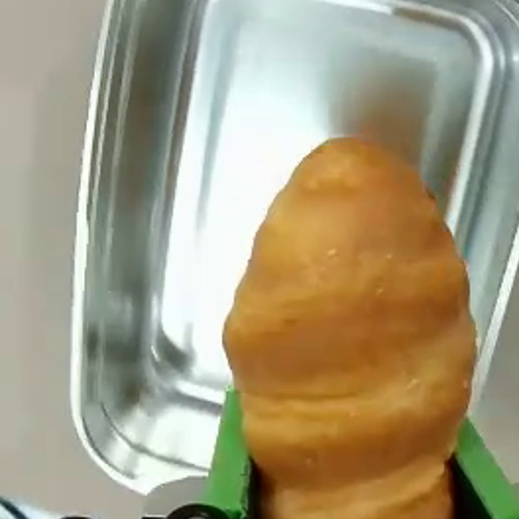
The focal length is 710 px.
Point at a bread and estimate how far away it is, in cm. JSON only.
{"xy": [348, 329], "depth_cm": 11.0}
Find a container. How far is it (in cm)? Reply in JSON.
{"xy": [262, 40], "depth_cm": 22.9}
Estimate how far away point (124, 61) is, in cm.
19.7
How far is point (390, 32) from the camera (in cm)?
22.7
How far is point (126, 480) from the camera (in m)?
0.22
